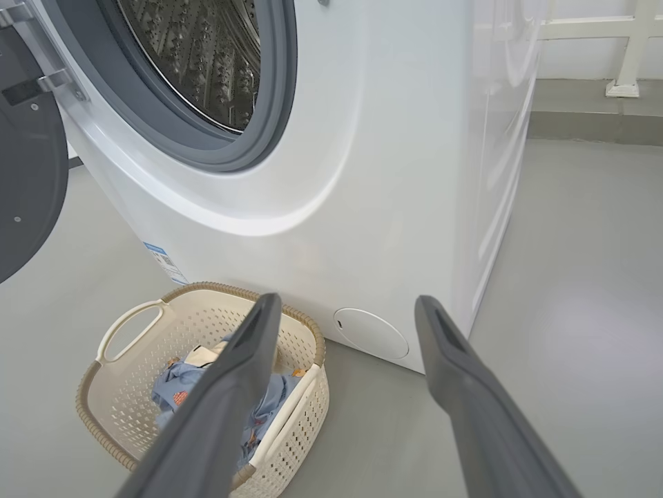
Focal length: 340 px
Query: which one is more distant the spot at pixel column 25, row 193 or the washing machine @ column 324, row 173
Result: Of the spot at pixel column 25, row 193 and the washing machine @ column 324, row 173, the more distant from the viewpoint is the spot at pixel column 25, row 193.
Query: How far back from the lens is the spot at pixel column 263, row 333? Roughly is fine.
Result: From the look of it, the spot at pixel column 263, row 333 is 8 centimetres from the camera.
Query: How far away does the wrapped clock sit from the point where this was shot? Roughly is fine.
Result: I can't see the wrapped clock here.
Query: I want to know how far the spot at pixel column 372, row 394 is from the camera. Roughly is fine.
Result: From the viewpoint of this photo, the spot at pixel column 372, row 394 is 45 centimetres away.
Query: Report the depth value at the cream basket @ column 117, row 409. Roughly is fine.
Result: The scene depth at the cream basket @ column 117, row 409 is 42 centimetres.
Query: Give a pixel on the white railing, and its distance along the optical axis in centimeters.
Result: column 644, row 28, 71 centimetres
